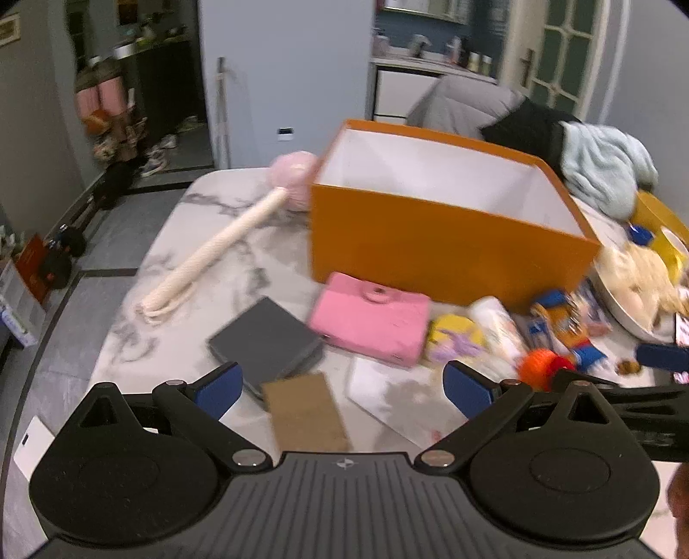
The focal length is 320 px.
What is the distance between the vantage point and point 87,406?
0.215 feet

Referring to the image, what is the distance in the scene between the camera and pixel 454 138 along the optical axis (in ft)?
1.277

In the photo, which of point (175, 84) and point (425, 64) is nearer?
point (425, 64)

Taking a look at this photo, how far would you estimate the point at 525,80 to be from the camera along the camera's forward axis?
4.397 feet

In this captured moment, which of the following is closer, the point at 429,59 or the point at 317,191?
the point at 317,191

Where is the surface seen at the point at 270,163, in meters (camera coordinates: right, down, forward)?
(-0.447, -0.750, 1.804)

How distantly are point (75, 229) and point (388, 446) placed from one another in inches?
77.47

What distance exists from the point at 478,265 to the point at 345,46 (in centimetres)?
161.7

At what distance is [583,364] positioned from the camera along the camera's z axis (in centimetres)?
22.1

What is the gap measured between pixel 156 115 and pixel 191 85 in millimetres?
734

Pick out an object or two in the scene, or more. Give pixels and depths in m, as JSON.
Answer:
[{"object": "cluttered marble tabletop", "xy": [181, 241], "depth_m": 0.380}, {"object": "brown card", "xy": [306, 413], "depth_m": 0.187}, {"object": "grey notebook", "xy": [267, 339], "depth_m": 0.249}]

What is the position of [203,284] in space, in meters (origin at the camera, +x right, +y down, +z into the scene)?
(-0.155, -0.003, 0.330)

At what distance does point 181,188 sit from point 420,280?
2.036 m

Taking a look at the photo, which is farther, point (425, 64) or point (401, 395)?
point (425, 64)

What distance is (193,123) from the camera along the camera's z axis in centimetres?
274.5

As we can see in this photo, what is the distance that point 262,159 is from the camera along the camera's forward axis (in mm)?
1777

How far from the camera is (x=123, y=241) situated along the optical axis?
1476 millimetres

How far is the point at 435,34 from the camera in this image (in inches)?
64.66
